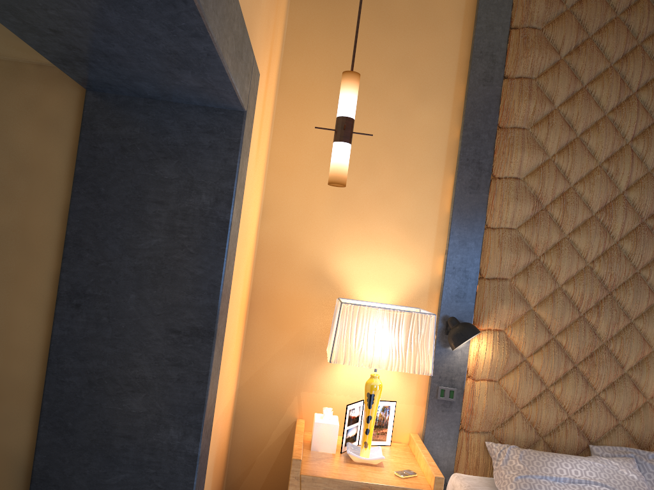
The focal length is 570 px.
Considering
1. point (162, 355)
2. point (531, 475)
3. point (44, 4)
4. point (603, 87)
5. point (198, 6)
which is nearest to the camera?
point (198, 6)

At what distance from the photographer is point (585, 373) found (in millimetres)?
3245

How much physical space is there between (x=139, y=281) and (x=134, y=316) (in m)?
0.13

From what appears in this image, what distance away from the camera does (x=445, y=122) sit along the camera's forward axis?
334 centimetres

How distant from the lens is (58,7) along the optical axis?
4.39ft

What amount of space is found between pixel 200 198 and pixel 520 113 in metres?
2.06

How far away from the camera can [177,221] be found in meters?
2.05

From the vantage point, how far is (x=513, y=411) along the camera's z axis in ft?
10.6

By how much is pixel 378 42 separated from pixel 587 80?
1229 mm

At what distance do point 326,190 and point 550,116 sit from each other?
1.36 meters

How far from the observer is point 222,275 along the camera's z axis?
2.05m

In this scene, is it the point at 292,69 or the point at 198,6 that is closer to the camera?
the point at 198,6

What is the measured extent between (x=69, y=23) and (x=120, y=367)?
116cm

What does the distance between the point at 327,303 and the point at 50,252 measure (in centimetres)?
162

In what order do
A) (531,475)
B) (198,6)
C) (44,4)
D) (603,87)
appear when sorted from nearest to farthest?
(198,6) → (44,4) → (531,475) → (603,87)

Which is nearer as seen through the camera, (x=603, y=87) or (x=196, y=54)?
(x=196, y=54)

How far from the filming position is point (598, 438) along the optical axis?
3.24 m

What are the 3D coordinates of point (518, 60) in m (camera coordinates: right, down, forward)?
(1.10, -1.13, 3.25)

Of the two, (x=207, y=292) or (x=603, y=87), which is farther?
(x=603, y=87)

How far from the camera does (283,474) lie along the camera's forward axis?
10.8 feet

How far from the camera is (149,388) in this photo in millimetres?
2038

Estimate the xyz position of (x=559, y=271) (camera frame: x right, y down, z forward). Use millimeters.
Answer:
(1328, 84, 3239)

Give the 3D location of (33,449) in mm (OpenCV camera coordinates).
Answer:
(-1070, 703, 2065)
